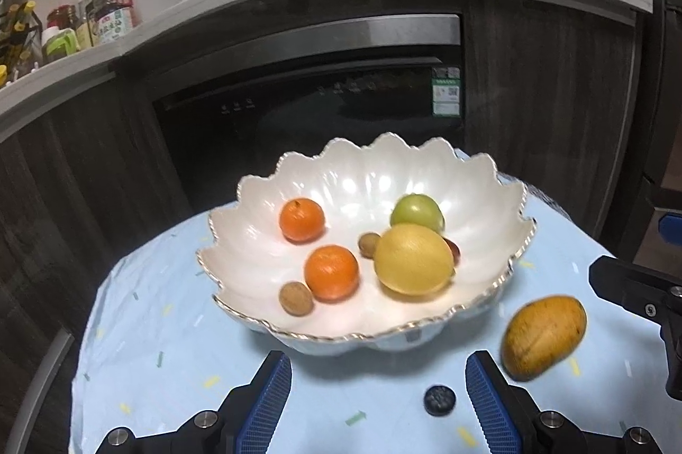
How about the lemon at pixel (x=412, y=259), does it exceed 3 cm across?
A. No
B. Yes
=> B
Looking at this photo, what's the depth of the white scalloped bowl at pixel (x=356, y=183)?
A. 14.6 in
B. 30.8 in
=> A
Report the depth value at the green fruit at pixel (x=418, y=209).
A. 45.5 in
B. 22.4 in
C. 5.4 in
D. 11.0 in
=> D
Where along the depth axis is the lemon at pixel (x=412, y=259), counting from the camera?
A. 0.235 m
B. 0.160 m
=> A
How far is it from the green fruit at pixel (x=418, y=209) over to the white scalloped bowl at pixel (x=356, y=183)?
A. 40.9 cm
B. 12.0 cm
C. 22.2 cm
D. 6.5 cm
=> B
